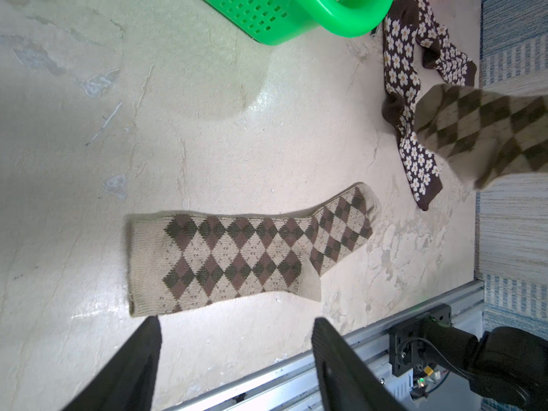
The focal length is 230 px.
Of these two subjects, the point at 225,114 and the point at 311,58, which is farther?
the point at 311,58

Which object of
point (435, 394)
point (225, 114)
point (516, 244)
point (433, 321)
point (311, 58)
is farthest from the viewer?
point (516, 244)

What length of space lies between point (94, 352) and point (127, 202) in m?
0.105

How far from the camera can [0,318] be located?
0.123 m

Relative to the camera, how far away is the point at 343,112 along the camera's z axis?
31.0 centimetres

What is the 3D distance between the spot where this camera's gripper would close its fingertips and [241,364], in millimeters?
168

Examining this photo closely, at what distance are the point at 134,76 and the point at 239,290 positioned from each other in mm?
197

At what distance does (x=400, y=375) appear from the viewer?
1.282 feet

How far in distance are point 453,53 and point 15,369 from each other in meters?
0.730

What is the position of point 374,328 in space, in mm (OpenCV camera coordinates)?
(143, 168, 363)

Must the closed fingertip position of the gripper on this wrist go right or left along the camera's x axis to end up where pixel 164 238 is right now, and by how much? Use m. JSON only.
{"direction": "left", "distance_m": 0.078}

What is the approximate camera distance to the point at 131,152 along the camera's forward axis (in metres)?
0.164

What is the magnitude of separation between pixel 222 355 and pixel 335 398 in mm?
168

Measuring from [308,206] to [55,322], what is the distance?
24.3cm

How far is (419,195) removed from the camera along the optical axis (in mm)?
426

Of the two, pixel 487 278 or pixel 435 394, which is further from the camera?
pixel 487 278

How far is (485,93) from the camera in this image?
269 mm

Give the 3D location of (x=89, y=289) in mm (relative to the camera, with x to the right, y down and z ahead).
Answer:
(-133, 57, 151)

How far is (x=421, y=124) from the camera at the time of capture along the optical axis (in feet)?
1.043

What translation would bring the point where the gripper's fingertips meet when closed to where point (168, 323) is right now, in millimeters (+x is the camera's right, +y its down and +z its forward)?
(-76, 44, 90)

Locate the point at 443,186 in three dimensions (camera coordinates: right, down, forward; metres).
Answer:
(0.321, -0.035, 0.491)

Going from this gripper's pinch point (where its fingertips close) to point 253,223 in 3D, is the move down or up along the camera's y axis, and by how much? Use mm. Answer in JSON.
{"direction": "up", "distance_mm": 31}

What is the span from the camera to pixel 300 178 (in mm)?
269

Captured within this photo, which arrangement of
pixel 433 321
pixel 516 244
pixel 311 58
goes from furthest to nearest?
pixel 516 244, pixel 433 321, pixel 311 58

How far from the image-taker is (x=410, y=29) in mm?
391

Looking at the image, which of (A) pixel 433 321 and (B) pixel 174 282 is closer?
(B) pixel 174 282

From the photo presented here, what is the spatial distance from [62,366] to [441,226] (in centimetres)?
58.0
